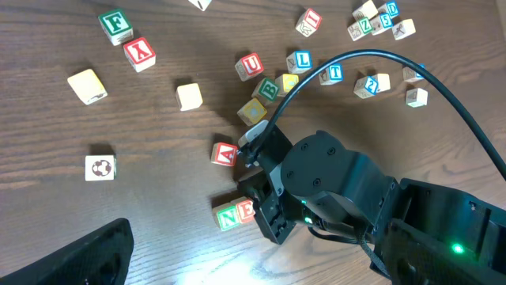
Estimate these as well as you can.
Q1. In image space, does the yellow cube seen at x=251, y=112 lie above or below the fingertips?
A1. The yellow cube seen at x=251, y=112 appears above the fingertips in the shot.

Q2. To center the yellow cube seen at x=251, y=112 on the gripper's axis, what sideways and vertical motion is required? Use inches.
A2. Go 0.2 inches left and 2.4 inches down.

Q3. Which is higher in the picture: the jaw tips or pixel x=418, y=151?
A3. In the picture, pixel x=418, y=151 appears higher than the jaw tips.

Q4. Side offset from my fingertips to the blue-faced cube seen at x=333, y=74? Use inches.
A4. About 5.5 inches right, I think.

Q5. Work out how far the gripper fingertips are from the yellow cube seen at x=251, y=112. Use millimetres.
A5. Roughly 313 millimetres.

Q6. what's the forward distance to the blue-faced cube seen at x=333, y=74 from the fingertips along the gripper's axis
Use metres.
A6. Approximately 0.398 metres.

